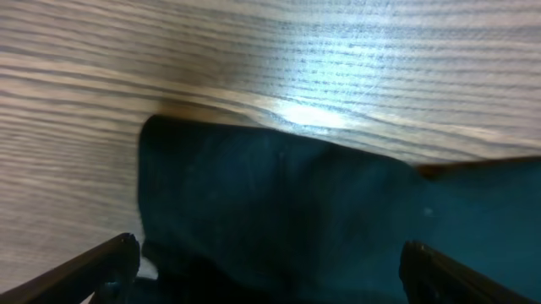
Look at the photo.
Give the along-axis distance from the fingertip plane to the grey garment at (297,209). [cm] Number only. 6.6
Is the target, the grey garment, left or right of where the fingers are? right
